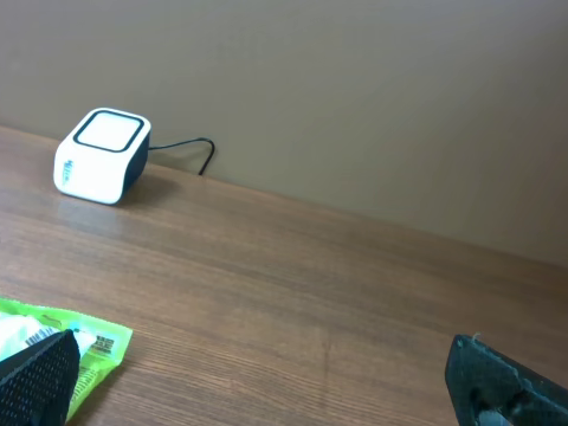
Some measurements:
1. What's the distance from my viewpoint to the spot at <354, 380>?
It's 0.326 m away.
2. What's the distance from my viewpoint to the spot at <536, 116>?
It's 0.557 m away.
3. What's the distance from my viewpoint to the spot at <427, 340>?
It's 0.397 m away.
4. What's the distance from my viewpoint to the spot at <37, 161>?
It's 0.524 m away.
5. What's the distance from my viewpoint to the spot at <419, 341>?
It's 0.394 m away.
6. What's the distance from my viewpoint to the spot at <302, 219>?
It's 0.571 m away.
